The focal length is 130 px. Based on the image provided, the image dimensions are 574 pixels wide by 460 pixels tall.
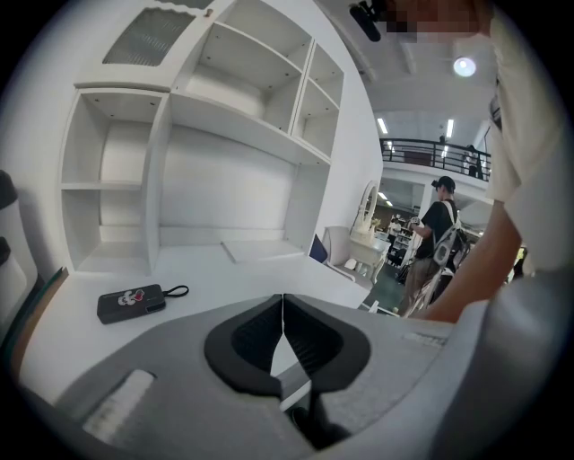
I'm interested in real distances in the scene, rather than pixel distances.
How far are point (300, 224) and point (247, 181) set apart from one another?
0.379 metres

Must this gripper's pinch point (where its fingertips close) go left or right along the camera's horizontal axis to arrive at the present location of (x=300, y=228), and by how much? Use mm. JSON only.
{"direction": "right", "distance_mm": 89}

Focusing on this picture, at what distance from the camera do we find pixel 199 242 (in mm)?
573

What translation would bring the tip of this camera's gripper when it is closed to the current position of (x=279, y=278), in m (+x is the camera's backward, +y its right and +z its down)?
(-0.372, -0.027, 0.136)

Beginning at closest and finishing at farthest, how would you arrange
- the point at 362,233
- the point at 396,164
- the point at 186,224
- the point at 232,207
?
the point at 186,224, the point at 232,207, the point at 362,233, the point at 396,164

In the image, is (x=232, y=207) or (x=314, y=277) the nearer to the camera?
(x=314, y=277)

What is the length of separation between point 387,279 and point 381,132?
15.632 feet

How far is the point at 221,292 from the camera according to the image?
1.135 feet

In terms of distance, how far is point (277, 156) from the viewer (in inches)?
27.92

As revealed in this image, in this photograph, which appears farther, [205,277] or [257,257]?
[257,257]

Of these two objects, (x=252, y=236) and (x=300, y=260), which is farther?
(x=252, y=236)

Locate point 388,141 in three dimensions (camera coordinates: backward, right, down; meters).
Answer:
(-3.442, 3.513, -2.908)

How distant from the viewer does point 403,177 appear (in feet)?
9.970

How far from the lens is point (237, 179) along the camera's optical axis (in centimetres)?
61.7

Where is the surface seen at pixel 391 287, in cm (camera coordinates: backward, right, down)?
(-234.1, 230.9, 130.1)

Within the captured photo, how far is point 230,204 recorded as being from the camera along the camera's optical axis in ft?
2.081

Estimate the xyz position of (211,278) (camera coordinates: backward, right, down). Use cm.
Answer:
(-39.0, -23.5, 16.2)

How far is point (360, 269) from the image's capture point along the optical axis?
2.211 meters

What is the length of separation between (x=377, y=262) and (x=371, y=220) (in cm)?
99.0

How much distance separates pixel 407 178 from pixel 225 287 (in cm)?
476.5

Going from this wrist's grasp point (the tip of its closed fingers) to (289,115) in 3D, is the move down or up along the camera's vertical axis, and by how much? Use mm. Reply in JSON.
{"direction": "up", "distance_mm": 486}

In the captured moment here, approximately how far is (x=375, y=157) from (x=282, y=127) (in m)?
1.914

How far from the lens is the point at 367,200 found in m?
1.715

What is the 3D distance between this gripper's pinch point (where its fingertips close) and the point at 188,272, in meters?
0.428

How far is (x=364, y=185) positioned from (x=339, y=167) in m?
0.734

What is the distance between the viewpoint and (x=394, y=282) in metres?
2.618

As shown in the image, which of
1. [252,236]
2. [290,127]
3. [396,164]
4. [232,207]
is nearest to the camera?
[290,127]
